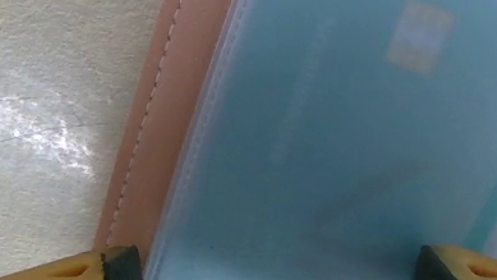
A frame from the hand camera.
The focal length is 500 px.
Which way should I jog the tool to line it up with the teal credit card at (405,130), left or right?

right

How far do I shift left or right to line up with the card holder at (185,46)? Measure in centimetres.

left by 1.7 cm

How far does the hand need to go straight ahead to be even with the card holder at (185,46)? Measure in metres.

about 0.018 m

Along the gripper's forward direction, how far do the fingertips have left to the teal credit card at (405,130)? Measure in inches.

about 0.2 in

